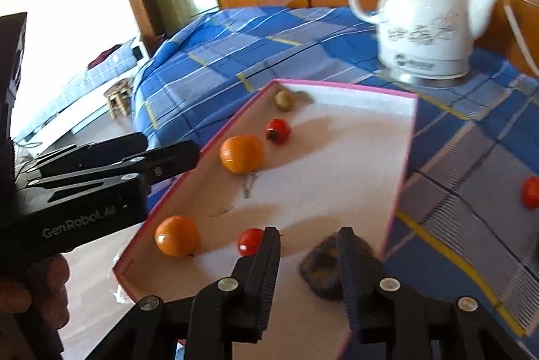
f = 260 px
| the small orange at (241,154) span across | 1.7 inches |
| the white kettle at (428,22) camera distance | 10.7 inches |
| the small orange at (241,154) depth value | 9.4 inches |
